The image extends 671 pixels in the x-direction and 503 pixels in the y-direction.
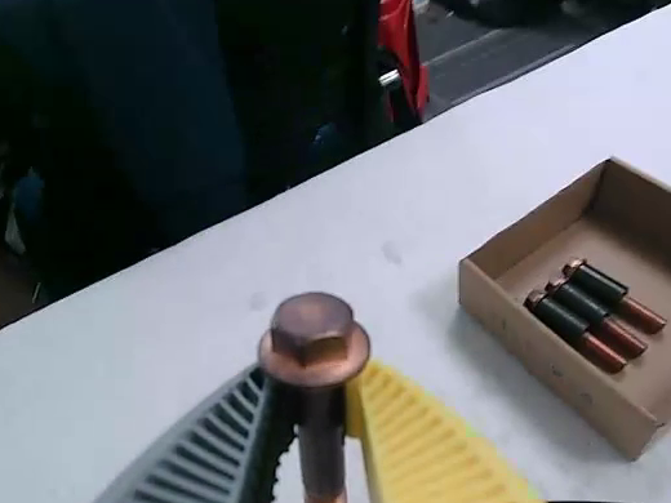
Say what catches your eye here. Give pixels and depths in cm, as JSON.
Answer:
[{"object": "copper bolt", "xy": [314, 346], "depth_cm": 11.5}]

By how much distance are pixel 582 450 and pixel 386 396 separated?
0.315 metres

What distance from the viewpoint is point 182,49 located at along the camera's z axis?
604 millimetres

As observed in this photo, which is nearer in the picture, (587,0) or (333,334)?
(333,334)

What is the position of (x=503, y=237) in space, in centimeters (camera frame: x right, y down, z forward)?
(12.4, -1.0, 42.6)

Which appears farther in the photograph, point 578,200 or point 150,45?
point 150,45

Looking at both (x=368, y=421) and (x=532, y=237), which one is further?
(x=532, y=237)

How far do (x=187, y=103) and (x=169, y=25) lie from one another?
0.288ft

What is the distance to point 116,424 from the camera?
1.425 ft

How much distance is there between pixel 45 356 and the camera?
19.40 inches

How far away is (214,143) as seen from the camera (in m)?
0.696

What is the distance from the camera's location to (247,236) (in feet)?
1.743

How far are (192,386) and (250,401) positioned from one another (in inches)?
14.18

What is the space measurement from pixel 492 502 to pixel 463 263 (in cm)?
34.1

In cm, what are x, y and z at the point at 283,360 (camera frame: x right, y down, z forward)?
(-1.1, 2.2, 11.8)

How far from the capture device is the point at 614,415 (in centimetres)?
35.2

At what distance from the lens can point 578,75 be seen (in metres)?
0.615

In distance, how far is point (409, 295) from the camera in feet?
1.494
